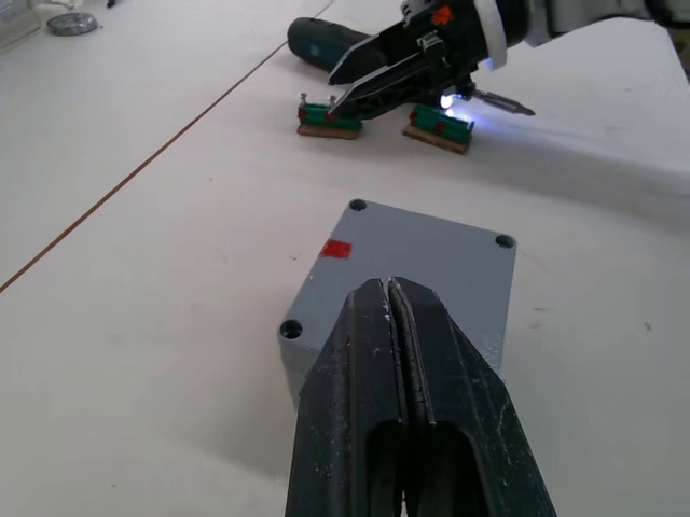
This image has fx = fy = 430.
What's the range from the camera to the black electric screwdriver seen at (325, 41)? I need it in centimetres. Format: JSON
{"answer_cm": 35.9}
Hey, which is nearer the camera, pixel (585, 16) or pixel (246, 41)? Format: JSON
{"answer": "pixel (585, 16)"}
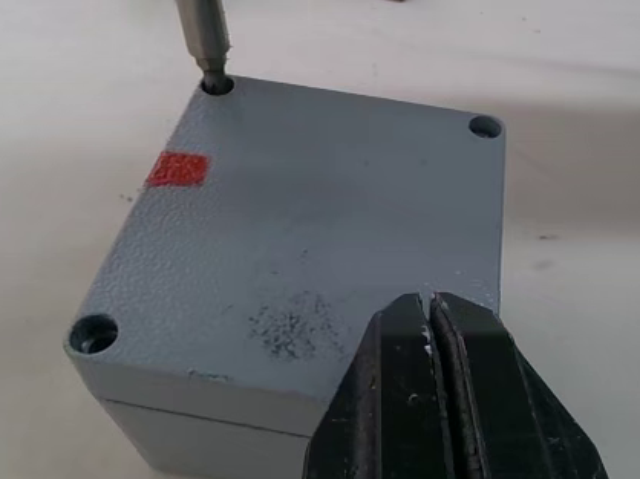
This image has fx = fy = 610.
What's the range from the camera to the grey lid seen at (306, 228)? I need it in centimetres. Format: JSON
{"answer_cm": 11.5}
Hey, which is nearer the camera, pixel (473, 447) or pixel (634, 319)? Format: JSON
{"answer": "pixel (473, 447)"}
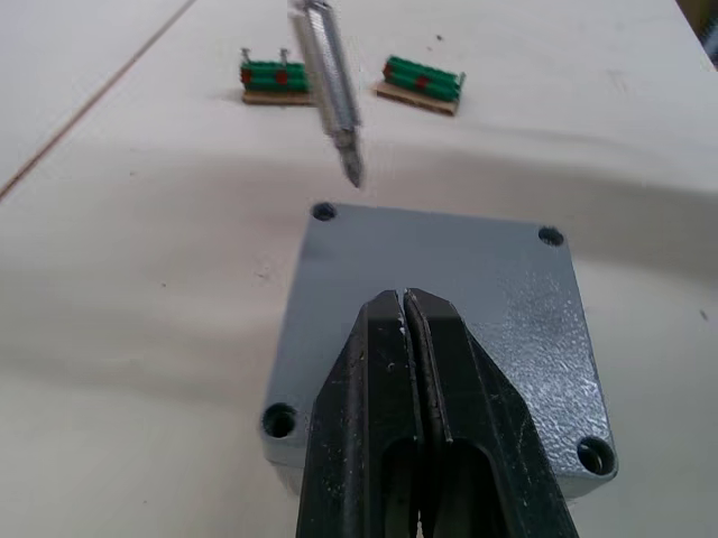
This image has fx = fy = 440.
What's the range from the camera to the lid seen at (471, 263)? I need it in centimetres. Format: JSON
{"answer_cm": 12.1}
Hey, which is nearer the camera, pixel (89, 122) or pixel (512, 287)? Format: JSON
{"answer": "pixel (512, 287)"}
